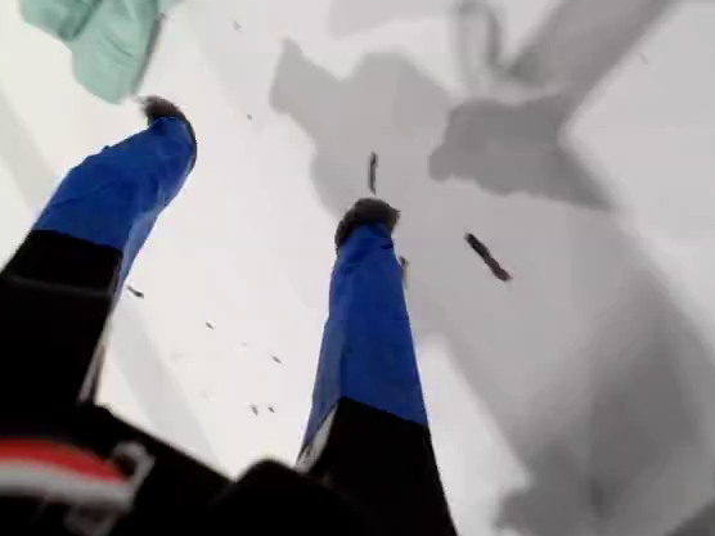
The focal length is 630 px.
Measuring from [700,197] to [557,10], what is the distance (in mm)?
56

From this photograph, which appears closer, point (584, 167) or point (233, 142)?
point (584, 167)

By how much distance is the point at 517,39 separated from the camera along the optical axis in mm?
166

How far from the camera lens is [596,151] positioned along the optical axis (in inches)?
6.40

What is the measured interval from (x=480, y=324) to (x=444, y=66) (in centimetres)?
7.7

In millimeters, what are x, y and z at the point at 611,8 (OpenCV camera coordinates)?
(59, -61, 152)

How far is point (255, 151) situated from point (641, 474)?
160 millimetres

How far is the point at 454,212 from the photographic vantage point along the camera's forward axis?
7.41 inches

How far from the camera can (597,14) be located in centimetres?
15.4

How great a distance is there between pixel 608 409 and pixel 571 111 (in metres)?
0.08

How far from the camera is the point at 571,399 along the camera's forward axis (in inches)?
7.31

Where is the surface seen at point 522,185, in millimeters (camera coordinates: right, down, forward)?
(45, -23, 175)

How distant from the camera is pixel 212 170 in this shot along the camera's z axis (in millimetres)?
242

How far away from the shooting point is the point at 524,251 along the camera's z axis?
0.592 feet

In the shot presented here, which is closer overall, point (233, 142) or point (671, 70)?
point (671, 70)

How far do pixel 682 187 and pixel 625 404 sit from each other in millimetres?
62

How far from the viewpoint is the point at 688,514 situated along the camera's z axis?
17.7 cm

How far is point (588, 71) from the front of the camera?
0.520 ft

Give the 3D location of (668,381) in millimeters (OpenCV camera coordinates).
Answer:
(81, 30, 169)

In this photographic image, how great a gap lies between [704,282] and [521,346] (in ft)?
0.17
